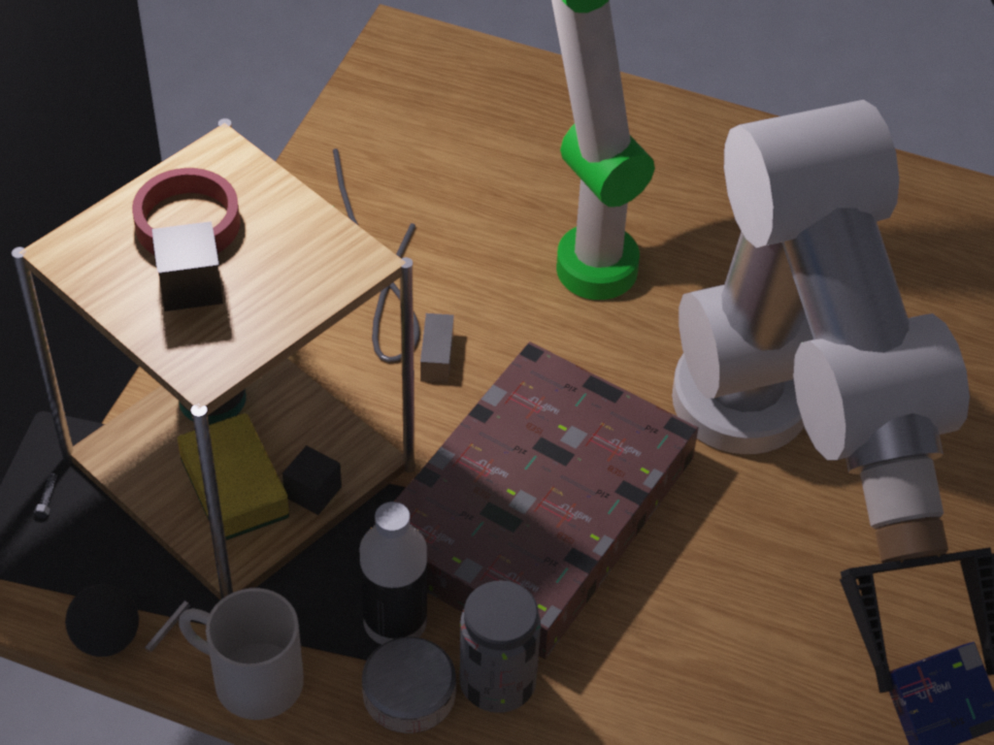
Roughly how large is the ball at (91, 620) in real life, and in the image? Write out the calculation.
Physical span ≈ 6.5 cm
Endpoints: (65, 620), (138, 620)
Apparent span = 138 - 65 = 73 px
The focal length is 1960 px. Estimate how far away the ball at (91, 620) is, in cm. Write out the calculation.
Depth = focal length * physical span / apparent span = 1960 * 6.5 / 73 = 174.5 cm
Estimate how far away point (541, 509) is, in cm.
187.2
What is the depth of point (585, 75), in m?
1.859
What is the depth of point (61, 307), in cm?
265.1
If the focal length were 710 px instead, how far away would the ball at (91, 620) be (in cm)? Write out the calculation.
Depth = focal length * physical span / apparent span = 710 * 6.5 / 73 = 63.2 cm
